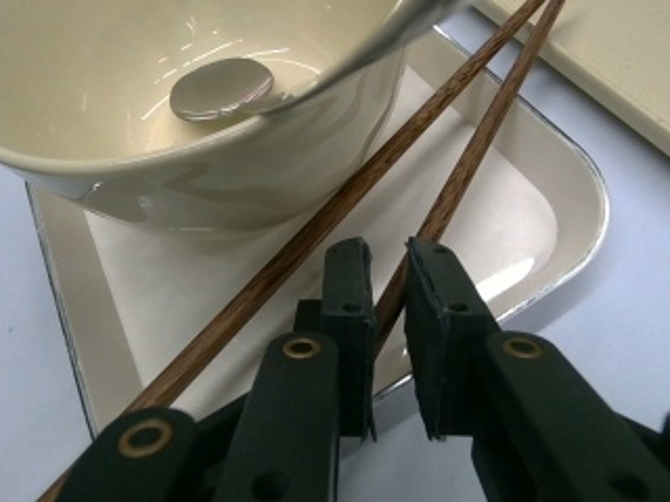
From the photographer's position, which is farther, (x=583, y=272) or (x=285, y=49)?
(x=285, y=49)

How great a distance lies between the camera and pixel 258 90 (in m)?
0.150

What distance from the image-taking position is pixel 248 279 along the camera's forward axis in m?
0.144

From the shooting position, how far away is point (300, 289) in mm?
133

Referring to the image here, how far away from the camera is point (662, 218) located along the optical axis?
0.441 ft

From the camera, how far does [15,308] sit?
154 mm

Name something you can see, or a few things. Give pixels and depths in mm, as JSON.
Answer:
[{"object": "small rectangular dish", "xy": [564, 210], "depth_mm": 135}]

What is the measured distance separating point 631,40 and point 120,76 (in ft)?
0.604

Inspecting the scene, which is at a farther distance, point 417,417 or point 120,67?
point 120,67

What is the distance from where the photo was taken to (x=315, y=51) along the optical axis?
6.31 inches

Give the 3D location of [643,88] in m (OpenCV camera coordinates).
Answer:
(0.107, -0.056, 0.155)

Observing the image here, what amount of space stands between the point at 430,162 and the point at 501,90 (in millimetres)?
31

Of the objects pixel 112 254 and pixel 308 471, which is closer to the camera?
pixel 308 471

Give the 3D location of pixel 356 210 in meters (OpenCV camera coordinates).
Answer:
(0.007, -0.013, 0.150)

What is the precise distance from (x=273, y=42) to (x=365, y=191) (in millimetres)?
73

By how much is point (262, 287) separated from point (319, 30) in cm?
9.4

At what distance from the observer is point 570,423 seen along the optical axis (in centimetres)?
5.4

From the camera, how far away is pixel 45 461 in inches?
5.02
